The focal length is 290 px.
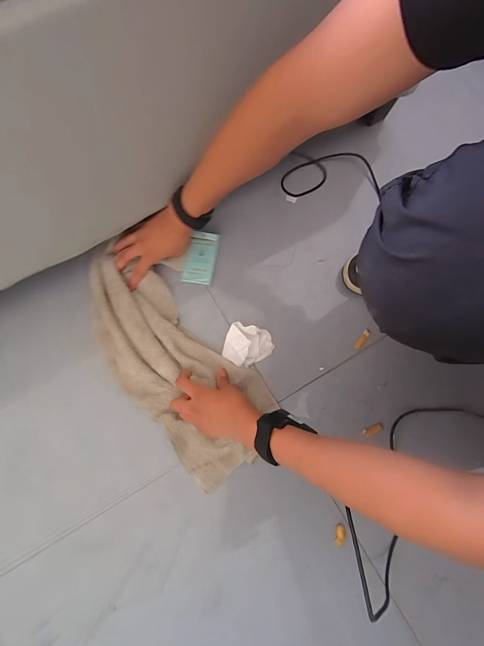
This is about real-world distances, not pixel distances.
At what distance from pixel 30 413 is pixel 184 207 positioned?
48.6 centimetres

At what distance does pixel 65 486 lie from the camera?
0.503 metres

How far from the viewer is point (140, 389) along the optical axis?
525 millimetres

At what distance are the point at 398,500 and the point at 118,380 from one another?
45.4 centimetres

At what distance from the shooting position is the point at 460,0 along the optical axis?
0.170 metres

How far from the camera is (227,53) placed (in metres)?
0.332

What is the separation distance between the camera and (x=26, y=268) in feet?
1.569

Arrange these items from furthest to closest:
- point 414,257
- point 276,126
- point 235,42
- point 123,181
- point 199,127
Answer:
1. point 123,181
2. point 199,127
3. point 235,42
4. point 276,126
5. point 414,257

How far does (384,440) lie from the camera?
20.04 inches

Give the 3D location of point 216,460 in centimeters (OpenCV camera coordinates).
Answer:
(-4.4, 23.6, 50.8)

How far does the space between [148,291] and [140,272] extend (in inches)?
1.53

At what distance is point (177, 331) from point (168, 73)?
0.366 metres

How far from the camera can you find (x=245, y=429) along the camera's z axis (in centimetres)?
40.3

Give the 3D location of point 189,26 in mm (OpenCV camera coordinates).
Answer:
(-53, -301, 299)

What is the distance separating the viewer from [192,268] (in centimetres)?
58.5

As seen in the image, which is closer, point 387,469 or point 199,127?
point 387,469

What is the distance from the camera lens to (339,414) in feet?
1.713

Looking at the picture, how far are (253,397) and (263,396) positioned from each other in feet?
0.063

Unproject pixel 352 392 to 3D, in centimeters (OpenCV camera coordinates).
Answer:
(20.0, 12.5, 53.2)

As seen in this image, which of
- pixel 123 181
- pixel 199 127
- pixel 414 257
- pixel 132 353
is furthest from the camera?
pixel 132 353

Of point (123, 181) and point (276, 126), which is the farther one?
point (123, 181)

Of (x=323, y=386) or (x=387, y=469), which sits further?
(x=323, y=386)

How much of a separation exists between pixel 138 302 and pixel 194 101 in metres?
0.332
